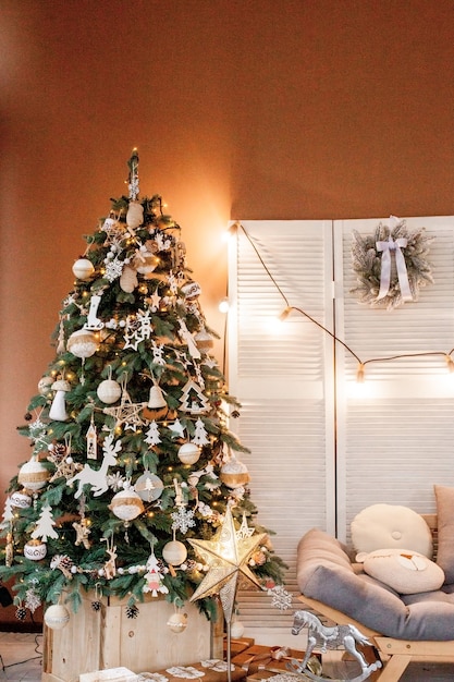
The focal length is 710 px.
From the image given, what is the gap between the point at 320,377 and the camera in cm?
384

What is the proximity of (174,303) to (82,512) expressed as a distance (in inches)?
37.7

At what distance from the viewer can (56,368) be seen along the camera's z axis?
3006 millimetres

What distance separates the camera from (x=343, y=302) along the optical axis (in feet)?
12.7

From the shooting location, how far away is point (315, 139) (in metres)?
4.04

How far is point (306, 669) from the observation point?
266 centimetres

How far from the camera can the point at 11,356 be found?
3.90 meters

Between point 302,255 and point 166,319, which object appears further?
point 302,255

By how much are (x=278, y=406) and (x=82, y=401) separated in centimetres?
127

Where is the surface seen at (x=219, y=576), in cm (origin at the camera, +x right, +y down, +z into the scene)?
(-3, 88, 267)

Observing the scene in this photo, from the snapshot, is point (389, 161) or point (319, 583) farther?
point (389, 161)

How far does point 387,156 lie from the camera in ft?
13.2

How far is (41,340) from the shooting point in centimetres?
391

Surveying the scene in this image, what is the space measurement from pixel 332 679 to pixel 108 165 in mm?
2828

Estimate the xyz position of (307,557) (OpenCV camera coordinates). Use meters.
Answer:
(0.35, 0.94, 3.11)

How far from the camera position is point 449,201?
3963mm

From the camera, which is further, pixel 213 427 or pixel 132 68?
pixel 132 68

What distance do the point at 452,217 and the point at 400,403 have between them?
105 centimetres

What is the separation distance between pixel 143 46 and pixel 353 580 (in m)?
3.09

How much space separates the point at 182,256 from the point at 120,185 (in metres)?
0.97

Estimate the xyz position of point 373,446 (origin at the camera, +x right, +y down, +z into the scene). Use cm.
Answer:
(78, 56, 379)
